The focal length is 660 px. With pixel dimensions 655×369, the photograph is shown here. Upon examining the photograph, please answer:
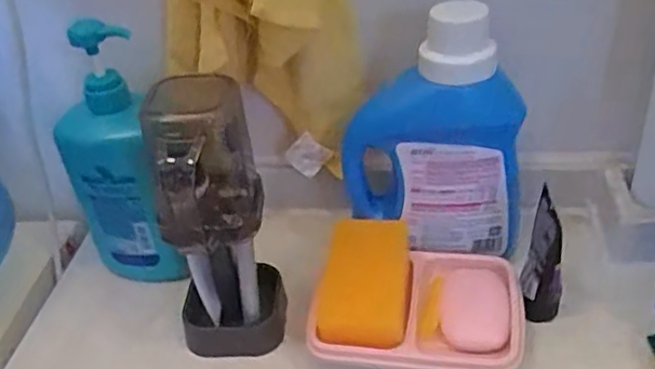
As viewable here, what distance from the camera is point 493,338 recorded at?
1.612ft

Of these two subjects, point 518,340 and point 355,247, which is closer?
point 518,340

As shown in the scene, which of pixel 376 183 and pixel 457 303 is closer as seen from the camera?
pixel 457 303

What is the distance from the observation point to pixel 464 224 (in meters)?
0.55

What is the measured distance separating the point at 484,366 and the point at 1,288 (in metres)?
0.51

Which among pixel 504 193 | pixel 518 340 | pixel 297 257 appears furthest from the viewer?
pixel 297 257

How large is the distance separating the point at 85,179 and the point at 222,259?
14.3 cm

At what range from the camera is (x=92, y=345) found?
0.53m

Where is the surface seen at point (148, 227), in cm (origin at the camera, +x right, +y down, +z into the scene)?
(-15.4, 3.7, 56.0)

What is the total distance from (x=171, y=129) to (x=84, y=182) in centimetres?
16.2

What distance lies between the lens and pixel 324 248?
0.58 meters

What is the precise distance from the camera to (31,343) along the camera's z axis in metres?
0.52

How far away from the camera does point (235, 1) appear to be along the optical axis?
0.51 metres

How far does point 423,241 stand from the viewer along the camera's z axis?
56.6 cm

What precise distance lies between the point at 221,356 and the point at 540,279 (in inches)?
10.16

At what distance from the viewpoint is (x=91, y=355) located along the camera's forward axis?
1.707 ft

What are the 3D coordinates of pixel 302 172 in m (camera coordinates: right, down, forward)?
(-0.024, -0.011, 0.628)

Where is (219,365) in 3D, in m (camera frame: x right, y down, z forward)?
(-0.087, 0.146, 0.524)

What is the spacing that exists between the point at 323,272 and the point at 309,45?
20.2cm

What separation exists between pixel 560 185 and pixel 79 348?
1.476 feet

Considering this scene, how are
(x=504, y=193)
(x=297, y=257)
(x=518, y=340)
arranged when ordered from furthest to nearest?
1. (x=297, y=257)
2. (x=504, y=193)
3. (x=518, y=340)

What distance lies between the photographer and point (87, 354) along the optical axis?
0.52 metres

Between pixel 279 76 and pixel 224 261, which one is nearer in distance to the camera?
pixel 224 261
